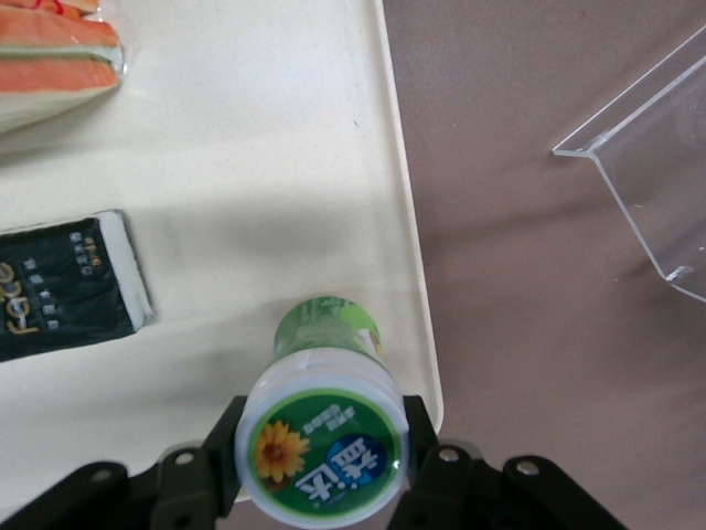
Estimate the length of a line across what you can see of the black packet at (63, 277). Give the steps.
Physical span ~ 5.2 cm
Opposite edges: (52, 226), (78, 346)
Span in the image = sqrt((78 - 52)**2 + (346 - 226)**2) = 123 px
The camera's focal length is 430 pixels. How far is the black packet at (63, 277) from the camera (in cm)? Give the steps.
Distance = focal length * physical span / span in the image = 430 * 5.2 / 123 = 18.2 cm
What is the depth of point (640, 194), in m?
0.215
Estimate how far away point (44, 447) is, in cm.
22.5
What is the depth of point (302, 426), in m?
0.126
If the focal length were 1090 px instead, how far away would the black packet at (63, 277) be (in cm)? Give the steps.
Distance = focal length * physical span / span in the image = 1090 * 5.2 / 123 = 46.1 cm
